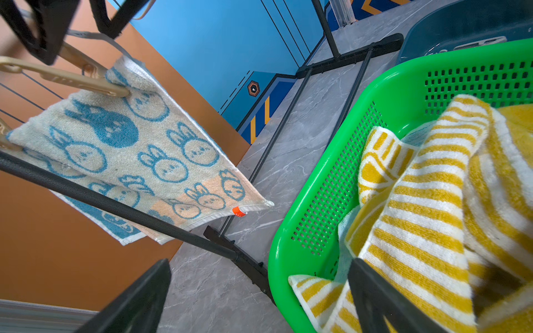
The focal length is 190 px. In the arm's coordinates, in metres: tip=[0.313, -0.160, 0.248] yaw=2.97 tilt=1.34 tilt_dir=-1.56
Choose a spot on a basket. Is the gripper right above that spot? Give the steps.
Basket: pixel (317, 173)
Spot straight below the gripper: (346, 312)
Offset right in the image ≈ 0.006 m, after correcting for the viewing angle (in raw pixels, the point is left of the landing spot)
Offset up in the image ≈ 0.157 m
Image right, in the arm's axes = (cos(yaw), sin(yaw)) = (cos(2.97), sin(2.97)) = (-0.985, 0.171)
Image up, in the arm's axes = (-sin(yaw), cos(yaw)) = (-0.171, -0.985)
Move = offset right × image right + offset up × image up = 0.006 × (-0.985, 0.171) + 0.157 × (-0.171, -0.985) = (-0.033, -0.154) m
Goal = tip + move = (0.313, -0.160) + (-0.033, -0.154) = (0.280, -0.314) m
Length of the move = √((-0.033)² + (-0.154)²) = 0.157 m
Lined up (within 0.02 m)? 0.157 ≥ 0.02, so no
